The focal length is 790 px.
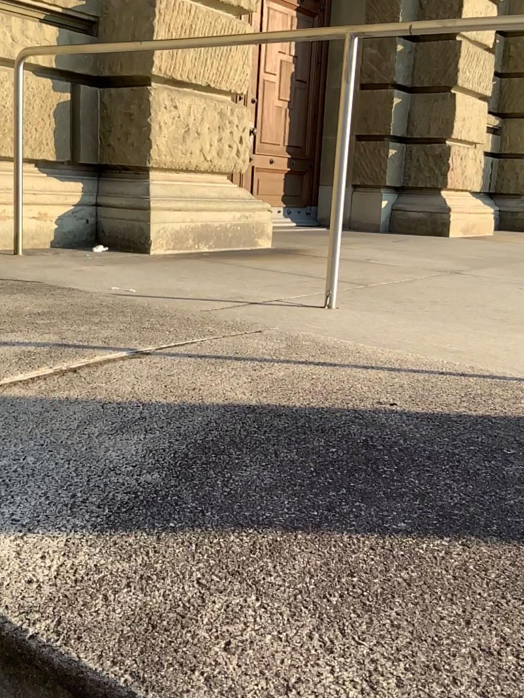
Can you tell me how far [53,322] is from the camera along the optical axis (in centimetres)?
206

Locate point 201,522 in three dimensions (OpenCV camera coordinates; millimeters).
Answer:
(-74, 211, 970)

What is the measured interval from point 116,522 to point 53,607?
0.19 meters

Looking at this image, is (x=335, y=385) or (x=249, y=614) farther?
(x=335, y=385)

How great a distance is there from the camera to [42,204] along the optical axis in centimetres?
433

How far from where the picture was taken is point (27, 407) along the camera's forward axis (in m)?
1.35

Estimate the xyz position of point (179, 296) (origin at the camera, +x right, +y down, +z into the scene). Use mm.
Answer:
(-292, -185, 2771)

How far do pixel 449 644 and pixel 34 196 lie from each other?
3.99 metres

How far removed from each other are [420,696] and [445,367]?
1327 mm

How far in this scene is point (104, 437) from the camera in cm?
123

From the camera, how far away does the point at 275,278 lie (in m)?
3.73

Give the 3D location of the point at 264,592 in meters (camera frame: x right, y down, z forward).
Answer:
(0.00, 0.25, 0.82)

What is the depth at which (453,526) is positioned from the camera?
38.9 inches

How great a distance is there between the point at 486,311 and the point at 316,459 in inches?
83.9

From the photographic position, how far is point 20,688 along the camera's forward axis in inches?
38.7

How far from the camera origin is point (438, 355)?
2086mm

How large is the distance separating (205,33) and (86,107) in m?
0.86

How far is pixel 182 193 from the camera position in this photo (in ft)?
15.2

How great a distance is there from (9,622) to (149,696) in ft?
0.60

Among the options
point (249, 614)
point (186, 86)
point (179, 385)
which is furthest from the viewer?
point (186, 86)

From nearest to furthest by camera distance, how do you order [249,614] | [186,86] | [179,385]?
[249,614] → [179,385] → [186,86]
